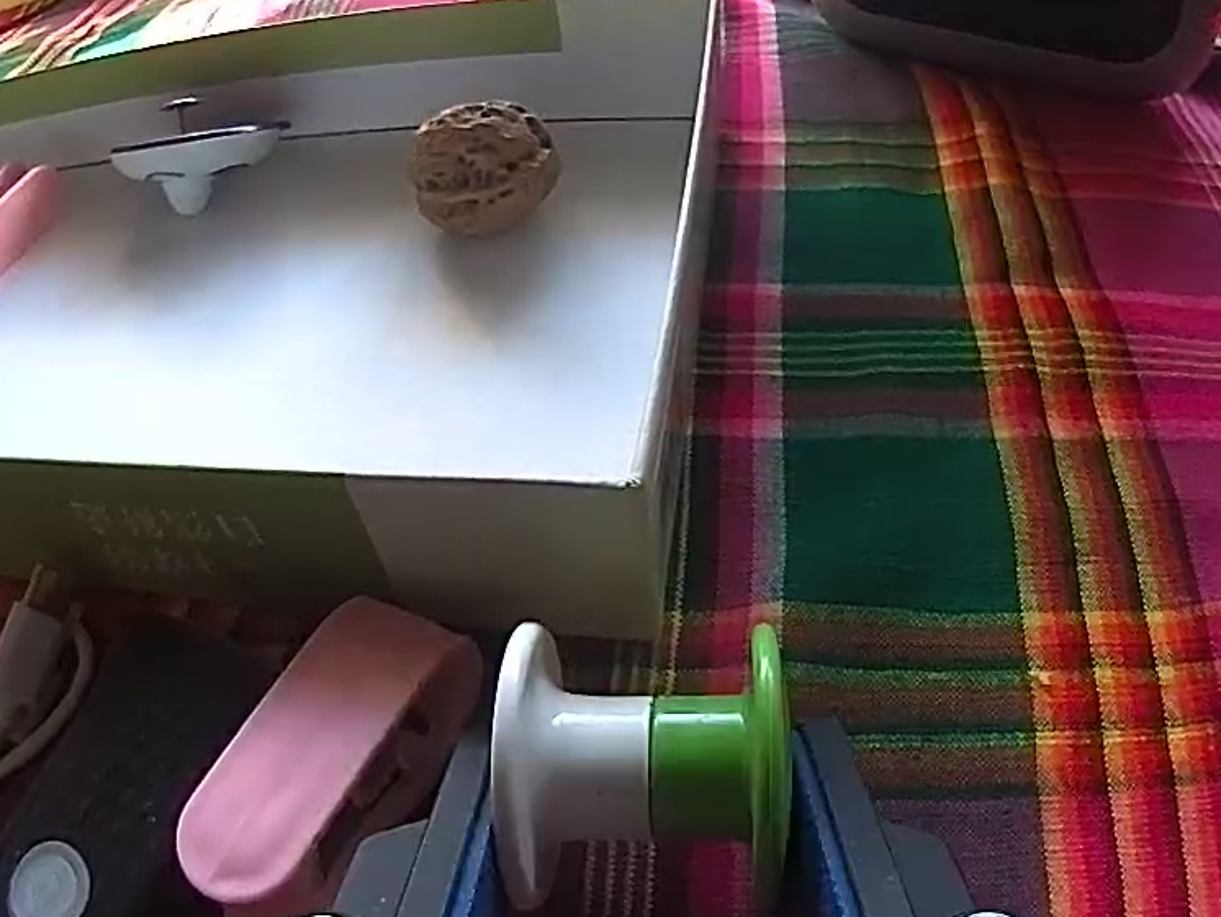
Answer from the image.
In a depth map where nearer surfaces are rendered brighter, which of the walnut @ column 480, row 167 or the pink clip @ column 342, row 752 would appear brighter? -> the pink clip
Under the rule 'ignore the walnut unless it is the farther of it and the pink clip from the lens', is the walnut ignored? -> no
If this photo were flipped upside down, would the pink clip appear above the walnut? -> yes
